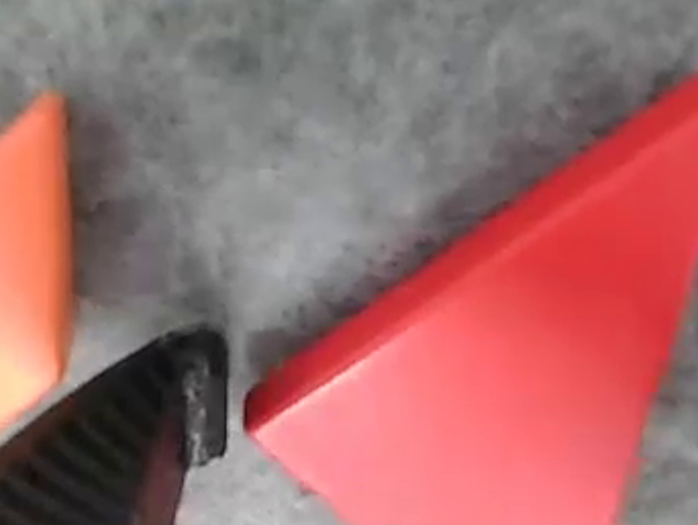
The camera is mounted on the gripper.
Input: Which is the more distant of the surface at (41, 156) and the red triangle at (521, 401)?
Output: red triangle at (521, 401)
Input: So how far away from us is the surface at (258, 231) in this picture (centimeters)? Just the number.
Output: 10.9
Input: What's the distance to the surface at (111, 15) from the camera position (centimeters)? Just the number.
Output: 9.3
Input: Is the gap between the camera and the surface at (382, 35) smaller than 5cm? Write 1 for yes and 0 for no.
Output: 0
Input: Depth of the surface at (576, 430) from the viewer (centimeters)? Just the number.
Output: 11.9
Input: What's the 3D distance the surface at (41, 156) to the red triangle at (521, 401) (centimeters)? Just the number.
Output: 6.3
